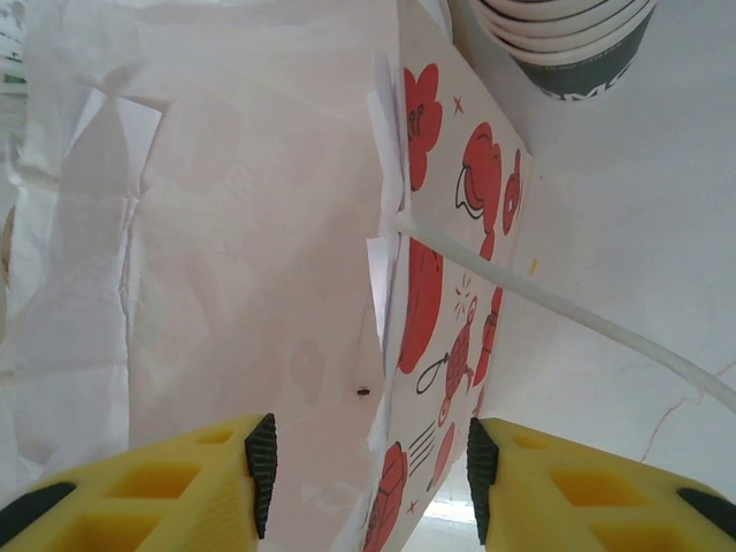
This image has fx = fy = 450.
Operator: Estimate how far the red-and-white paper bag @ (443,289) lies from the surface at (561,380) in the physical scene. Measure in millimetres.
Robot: ~197 millimetres
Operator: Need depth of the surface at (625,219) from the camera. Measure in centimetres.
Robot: Roughly 29.2 centimetres.
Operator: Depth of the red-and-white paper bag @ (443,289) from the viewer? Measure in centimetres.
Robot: Close to 16.1 centimetres.
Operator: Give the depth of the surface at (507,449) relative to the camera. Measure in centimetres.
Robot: The depth is 7.5 centimetres.
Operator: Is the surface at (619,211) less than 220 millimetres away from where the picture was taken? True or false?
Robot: False
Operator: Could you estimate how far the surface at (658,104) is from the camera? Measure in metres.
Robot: Approximately 0.282 metres.
